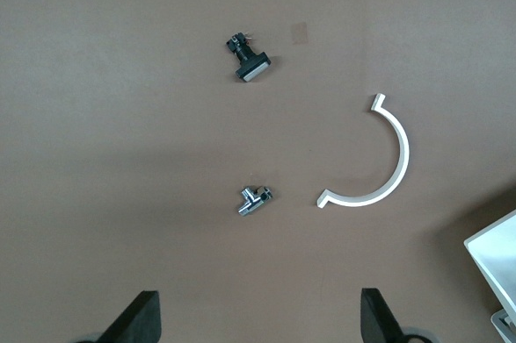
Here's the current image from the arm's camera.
end effector lateral offset to the white curved strip: right 11.8 centimeters
forward reach from the fingertips to the white curved strip: 37.1 centimeters
